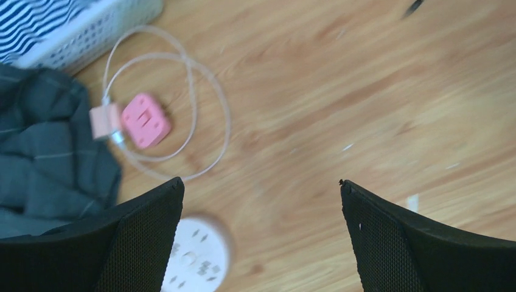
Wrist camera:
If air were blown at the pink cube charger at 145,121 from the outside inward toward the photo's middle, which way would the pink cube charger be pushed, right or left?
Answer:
right
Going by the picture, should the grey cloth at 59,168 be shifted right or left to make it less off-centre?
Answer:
right
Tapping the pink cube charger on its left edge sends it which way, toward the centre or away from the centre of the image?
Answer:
toward the centre
